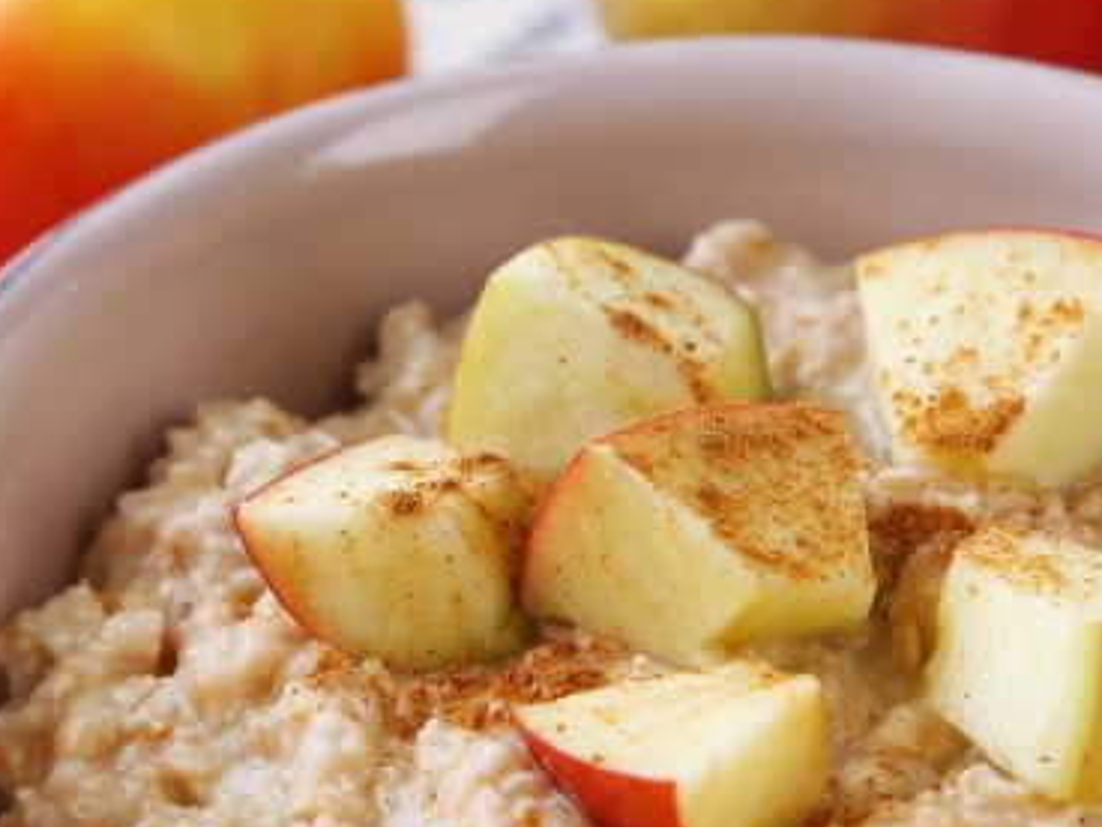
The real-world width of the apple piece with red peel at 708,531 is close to 0.026 meters.
